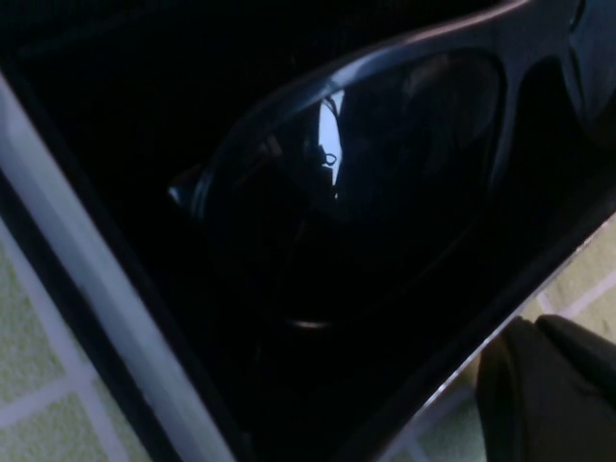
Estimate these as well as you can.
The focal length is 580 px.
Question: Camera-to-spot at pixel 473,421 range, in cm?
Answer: 12.0 cm.

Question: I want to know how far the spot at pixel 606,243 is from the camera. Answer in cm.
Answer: 14.3 cm.

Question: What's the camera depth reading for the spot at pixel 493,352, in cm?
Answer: 10.4 cm.

